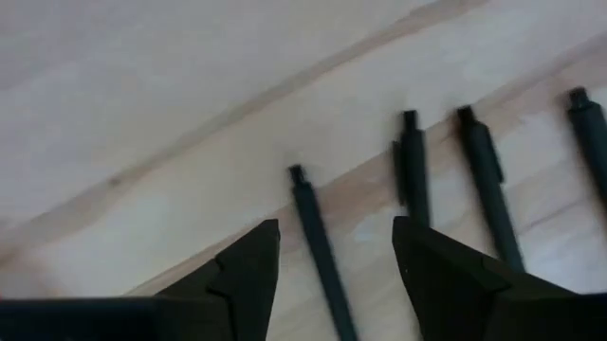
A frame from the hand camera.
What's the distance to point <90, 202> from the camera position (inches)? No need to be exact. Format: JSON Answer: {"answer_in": 5}
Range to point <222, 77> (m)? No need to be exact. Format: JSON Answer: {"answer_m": 0.13}
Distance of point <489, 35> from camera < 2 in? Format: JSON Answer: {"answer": false}
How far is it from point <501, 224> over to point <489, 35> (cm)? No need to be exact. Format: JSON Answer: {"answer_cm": 9}
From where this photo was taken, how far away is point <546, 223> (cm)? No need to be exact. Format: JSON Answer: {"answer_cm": 17}
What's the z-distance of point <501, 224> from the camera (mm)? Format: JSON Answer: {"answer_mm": 153}
